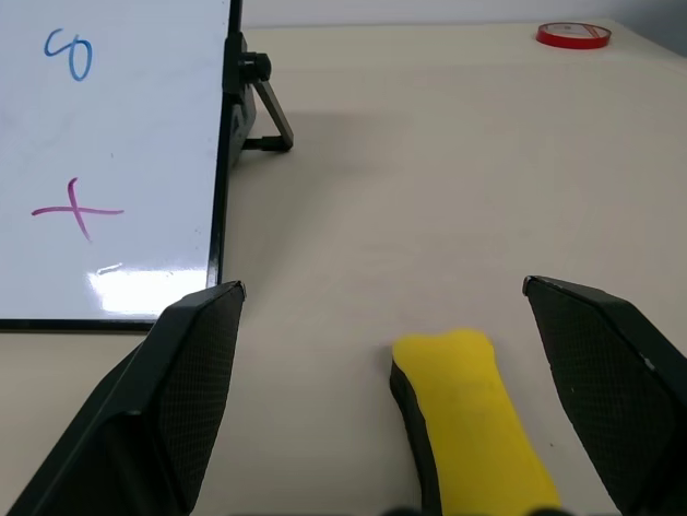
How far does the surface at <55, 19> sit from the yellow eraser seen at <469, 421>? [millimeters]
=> It comes to 280mm.
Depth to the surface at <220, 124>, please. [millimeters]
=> Roughly 208mm.
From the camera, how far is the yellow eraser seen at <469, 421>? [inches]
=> I'd estimate 5.9in.
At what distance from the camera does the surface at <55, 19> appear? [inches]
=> About 8.8in.
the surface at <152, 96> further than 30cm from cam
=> no
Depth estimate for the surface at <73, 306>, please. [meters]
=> 0.192m or so.
